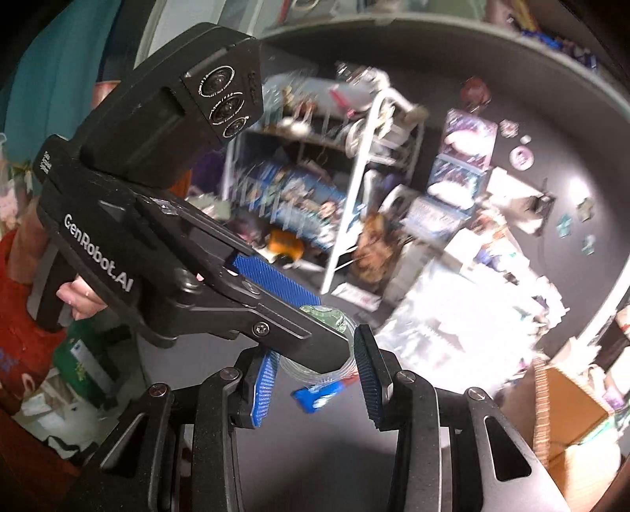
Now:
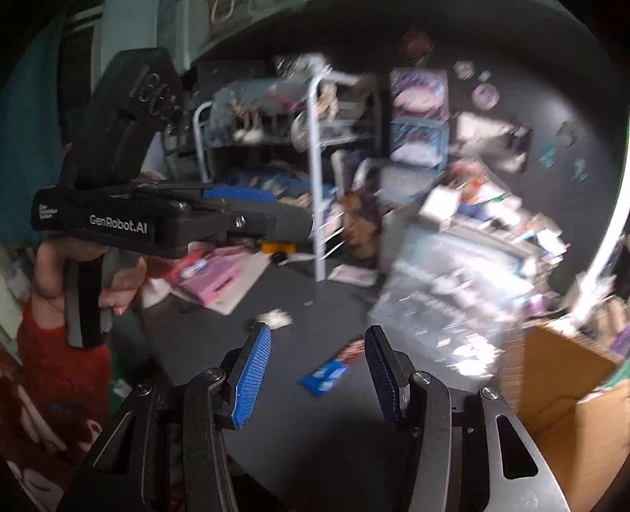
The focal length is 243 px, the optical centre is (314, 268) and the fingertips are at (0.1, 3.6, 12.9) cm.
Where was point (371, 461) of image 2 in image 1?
[357, 486]
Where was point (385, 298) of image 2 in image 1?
[390, 325]
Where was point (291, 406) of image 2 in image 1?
[284, 419]
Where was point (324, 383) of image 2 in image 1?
[318, 399]
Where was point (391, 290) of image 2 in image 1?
[398, 318]
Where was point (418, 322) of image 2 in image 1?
[418, 354]
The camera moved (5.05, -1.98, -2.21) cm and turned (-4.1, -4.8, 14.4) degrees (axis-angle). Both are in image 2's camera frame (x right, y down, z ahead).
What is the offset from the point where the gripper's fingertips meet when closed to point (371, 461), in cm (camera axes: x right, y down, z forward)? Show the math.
In image 1: (357, 486)
Lens distortion: too large to triangulate
Depth by eye ≈ 20.1 cm
Right of the camera ≈ 6.3 cm
Down from the camera ≈ 21.5 cm
Offset = (right, down, depth) - fingertips = (6.3, 21.5, 20.1) - (0.1, 3.6, 12.9) = (6.2, 17.9, 7.2) cm
Between the fingers? no
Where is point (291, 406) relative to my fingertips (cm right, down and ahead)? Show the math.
In image 1: (284, 419)
Lens distortion: too large to triangulate
Depth by eye ≈ 26.8 cm
Right of the camera ≈ -2.8 cm
Down from the camera ≈ 17.2 cm
Offset = (right, down, depth) - fingertips = (-2.8, 17.2, 26.8) - (0.1, 3.6, 12.9) = (-2.9, 13.6, 13.9) cm
Between the fingers? no
